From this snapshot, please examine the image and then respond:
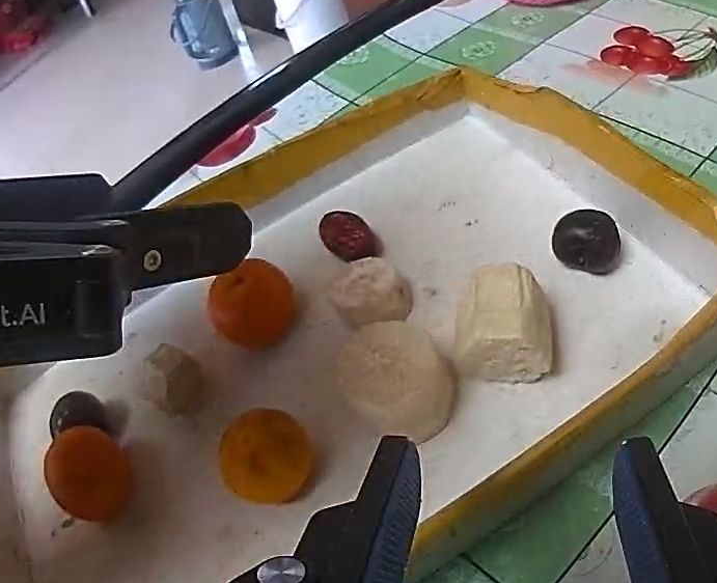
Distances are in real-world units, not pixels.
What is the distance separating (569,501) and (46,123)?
2.764 metres

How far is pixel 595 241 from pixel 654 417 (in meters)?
0.070

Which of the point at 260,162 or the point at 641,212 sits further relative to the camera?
the point at 260,162

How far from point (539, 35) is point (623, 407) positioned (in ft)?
0.914

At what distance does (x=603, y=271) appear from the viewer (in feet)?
0.759

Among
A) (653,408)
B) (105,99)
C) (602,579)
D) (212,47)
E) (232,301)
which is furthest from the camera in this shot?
(105,99)

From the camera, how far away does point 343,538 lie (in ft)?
0.297

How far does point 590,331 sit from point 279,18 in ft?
6.274

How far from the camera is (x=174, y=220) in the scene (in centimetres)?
15.1

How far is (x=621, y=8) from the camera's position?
362mm

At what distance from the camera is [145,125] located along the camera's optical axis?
6.855 ft

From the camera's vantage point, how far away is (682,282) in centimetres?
21.5

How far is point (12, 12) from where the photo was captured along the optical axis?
3.365m

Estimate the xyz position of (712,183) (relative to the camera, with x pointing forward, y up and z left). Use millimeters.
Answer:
(244, 48, -152)

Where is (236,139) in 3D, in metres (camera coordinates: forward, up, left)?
(0.367, 0.088, 0.075)

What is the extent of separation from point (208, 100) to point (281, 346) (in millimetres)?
1969

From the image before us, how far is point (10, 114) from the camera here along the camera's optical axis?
8.781 ft

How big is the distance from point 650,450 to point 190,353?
0.207 meters

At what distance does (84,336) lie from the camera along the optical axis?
108 millimetres

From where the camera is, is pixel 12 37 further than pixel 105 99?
Yes

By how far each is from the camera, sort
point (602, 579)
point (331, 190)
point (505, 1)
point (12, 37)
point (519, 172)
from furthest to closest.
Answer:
point (12, 37) > point (505, 1) > point (331, 190) > point (519, 172) > point (602, 579)

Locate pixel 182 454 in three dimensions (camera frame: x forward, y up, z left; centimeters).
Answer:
(23.7, -6.2, 7.0)

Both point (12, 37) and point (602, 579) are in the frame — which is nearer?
point (602, 579)
